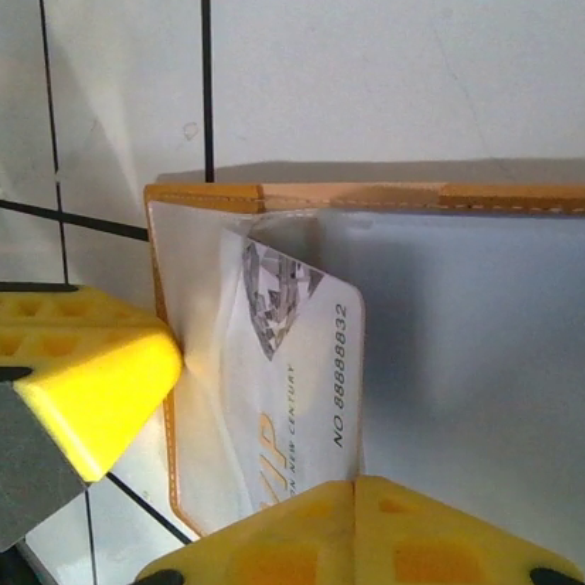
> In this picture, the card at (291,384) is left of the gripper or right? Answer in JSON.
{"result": "left"}
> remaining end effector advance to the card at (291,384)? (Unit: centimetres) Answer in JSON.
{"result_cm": 2.0}
